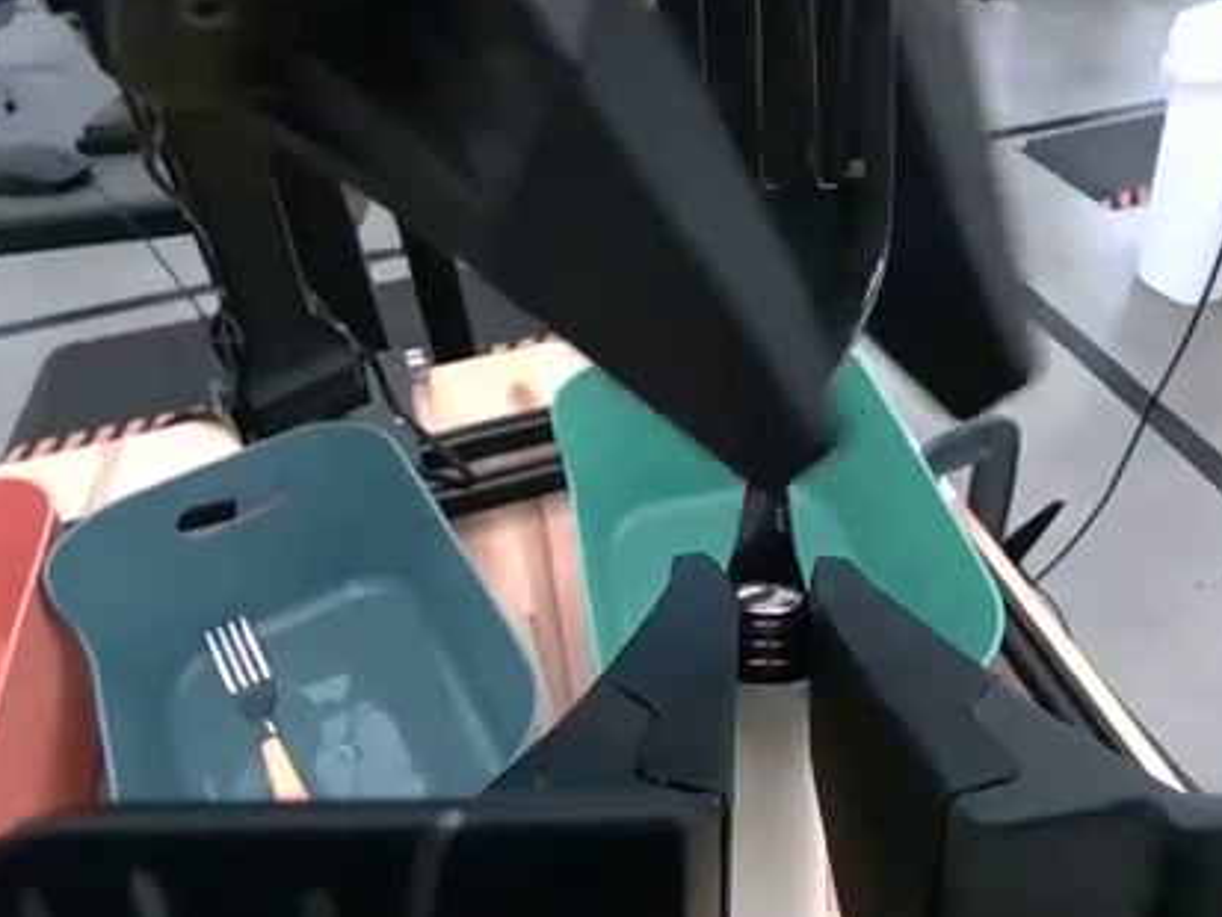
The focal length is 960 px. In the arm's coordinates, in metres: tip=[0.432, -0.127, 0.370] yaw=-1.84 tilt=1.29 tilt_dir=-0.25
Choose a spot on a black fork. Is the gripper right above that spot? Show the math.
Black fork: at (806, 134)
Going straight down, the gripper lands at: (780, 591)
Gap right in the image ≈ 0.005 m
Gap up in the image ≈ 0.027 m
Image right, in the arm's axes = (cos(yaw), sin(yaw)) = (cos(-1.84), sin(-1.84)) = (-0.266, -0.964)
Image up, in the arm's axes = (-sin(yaw), cos(yaw)) = (0.964, -0.266)
Move = gap right × image right + gap up × image up = 0.005 × (-0.266, -0.964) + 0.027 × (0.964, -0.266) = (0.025, -0.012) m
New position = tip + move = (0.432, -0.127) + (0.025, -0.012) = (0.457, -0.139) m
Length of the move = √(0.025² + (-0.012)²) = 0.028 m
Lined up (within 0.02 m)? 0.028 ≥ 0.02, so no
